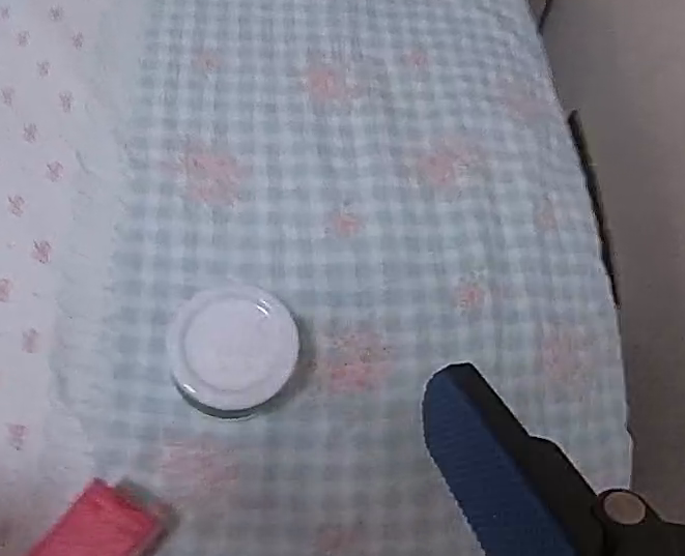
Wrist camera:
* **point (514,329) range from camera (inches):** 16.2
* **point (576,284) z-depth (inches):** 17.1
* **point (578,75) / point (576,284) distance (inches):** 15.2
